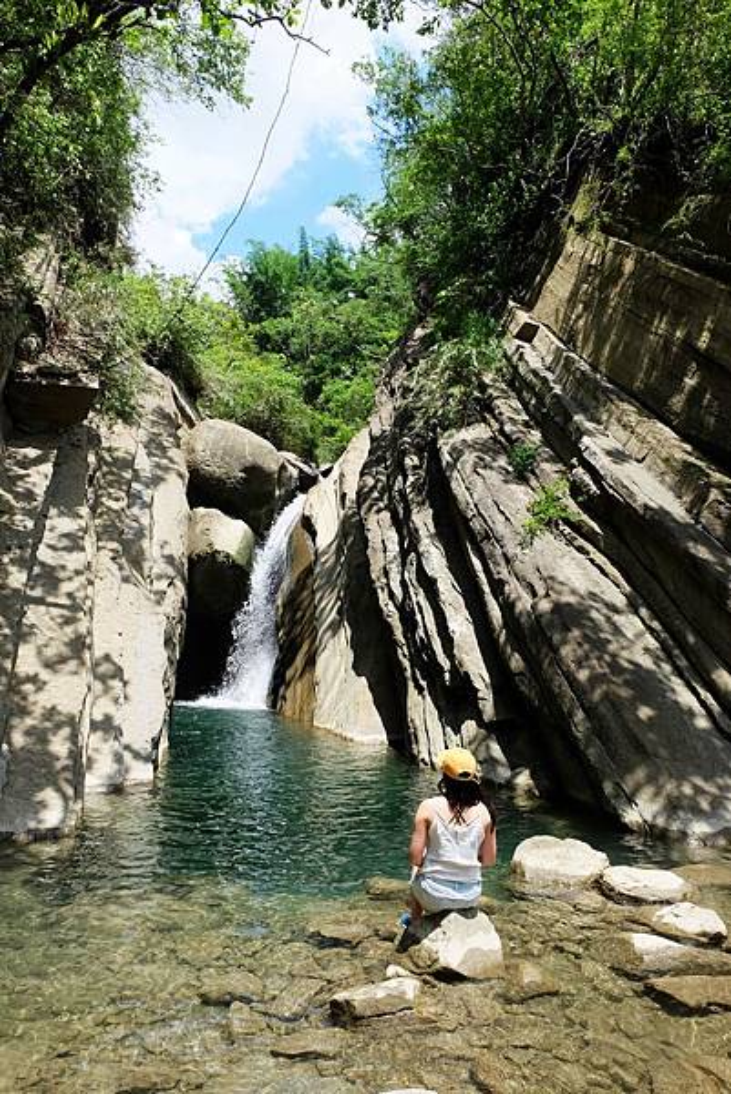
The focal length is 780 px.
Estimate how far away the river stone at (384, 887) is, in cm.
651.6
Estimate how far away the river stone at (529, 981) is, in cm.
473.4
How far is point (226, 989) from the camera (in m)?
4.668
